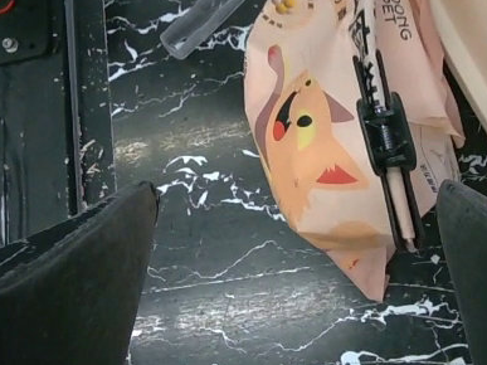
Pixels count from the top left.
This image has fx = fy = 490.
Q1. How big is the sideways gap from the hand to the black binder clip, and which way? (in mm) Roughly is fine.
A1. Right 39mm

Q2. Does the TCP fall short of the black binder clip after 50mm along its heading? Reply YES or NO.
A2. YES

